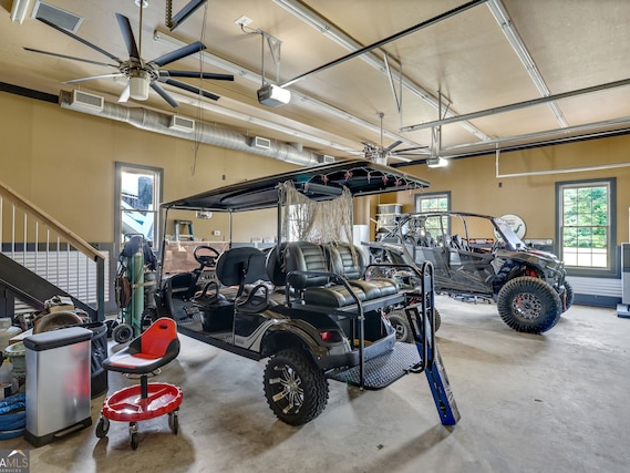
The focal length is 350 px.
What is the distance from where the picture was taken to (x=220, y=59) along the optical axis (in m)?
4.61

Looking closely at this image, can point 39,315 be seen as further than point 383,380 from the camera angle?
Yes

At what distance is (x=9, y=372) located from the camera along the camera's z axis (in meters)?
3.21

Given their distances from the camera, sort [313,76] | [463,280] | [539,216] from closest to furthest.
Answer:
[313,76] → [463,280] → [539,216]

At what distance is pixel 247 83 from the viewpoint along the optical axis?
5.45m

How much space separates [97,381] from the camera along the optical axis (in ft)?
10.9

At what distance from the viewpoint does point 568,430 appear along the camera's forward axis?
2.77 meters

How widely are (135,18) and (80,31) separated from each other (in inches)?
33.7

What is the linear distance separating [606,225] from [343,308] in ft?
27.1

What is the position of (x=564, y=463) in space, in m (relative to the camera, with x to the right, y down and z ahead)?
(1.67, 1.52, 2.36)

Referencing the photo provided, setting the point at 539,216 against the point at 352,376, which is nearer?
the point at 352,376

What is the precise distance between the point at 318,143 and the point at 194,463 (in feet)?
23.8

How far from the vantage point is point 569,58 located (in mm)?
4666

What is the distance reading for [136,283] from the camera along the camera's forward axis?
195 inches

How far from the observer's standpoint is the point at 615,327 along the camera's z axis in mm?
5987

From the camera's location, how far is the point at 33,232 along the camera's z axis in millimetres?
5738

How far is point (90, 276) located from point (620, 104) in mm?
9789

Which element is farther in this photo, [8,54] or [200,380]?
[8,54]

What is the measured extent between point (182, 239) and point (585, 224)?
914 cm

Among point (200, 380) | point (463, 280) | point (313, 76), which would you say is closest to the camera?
point (200, 380)

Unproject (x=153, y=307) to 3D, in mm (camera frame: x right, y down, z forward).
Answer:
(-2202, 965, 4766)

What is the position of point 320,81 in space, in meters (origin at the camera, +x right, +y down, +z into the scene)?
(0.08, -2.38, 5.39)

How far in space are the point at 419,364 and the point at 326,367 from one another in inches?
30.0
